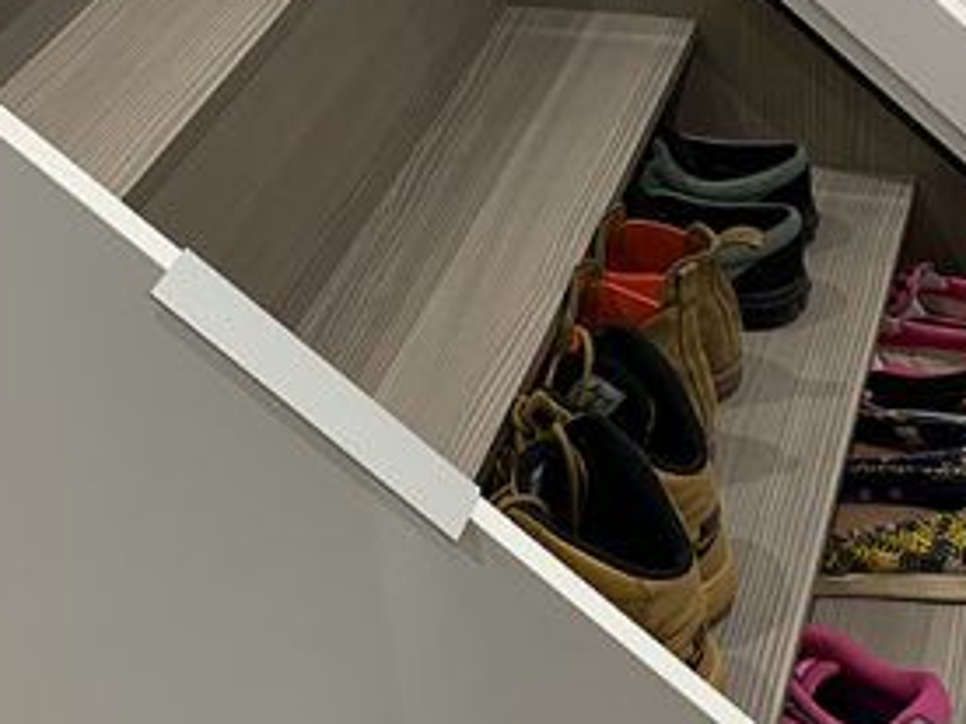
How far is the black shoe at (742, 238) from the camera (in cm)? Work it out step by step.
Edge pixels: (627, 215), (809, 215)
Real size parallel to the image plane ~ 15.6 cm
Apparent size = 809 - 627 = 182 px
Focal length ~ 2110 px
Distance = focal length * real size / apparent size = 2110 * 15.6 / 182 = 180.9 cm
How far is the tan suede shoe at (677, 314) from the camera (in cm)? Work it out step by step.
Edge pixels: (599, 236), (743, 365)
Real size parallel to the image plane ~ 15.8 cm
Apparent size = sqrt((743 - 599)**2 + (365 - 236)**2) = 193 px
Distance = focal length * real size / apparent size = 2110 * 15.8 / 193 = 172.7 cm
